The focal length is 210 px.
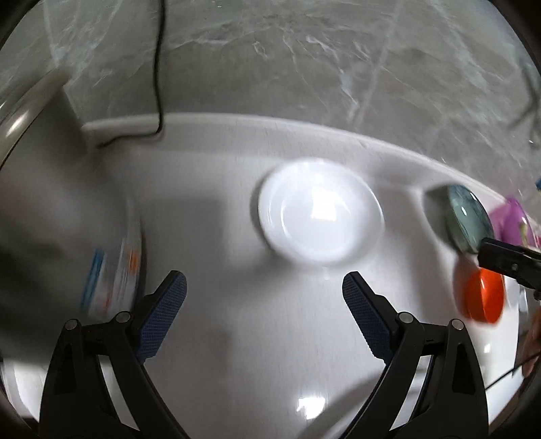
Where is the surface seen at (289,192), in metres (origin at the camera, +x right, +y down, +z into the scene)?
(0.027, -0.034, 0.252)

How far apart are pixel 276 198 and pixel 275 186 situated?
1.7 centimetres

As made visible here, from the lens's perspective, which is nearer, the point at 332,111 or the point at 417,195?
the point at 332,111

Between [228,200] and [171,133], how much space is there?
11.1 centimetres

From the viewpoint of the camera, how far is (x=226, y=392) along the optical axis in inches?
5.57

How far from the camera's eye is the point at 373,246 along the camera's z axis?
0.741ft

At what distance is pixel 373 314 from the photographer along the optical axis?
0.071 meters

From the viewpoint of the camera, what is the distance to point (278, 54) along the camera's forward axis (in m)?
0.137

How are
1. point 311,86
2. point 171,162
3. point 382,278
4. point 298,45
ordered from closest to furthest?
1. point 298,45
2. point 311,86
3. point 382,278
4. point 171,162

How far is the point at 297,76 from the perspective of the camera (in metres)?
0.155

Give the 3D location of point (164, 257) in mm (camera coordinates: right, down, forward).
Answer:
(-111, 39, 202)

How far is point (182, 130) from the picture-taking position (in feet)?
0.716

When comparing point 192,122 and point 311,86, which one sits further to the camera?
point 192,122

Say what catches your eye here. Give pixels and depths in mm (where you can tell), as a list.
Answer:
- green-blue bowl (468, 220)
- orange bowl (482, 299)
- marble wall (271, 61): 144 mm
- small white plate (320, 211): 243 mm
- steel rice cooker (68, 220)

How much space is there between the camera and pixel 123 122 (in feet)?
0.665

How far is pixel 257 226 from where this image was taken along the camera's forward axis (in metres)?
0.228

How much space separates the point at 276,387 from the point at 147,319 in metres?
0.153

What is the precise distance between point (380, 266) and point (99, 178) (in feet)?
1.357
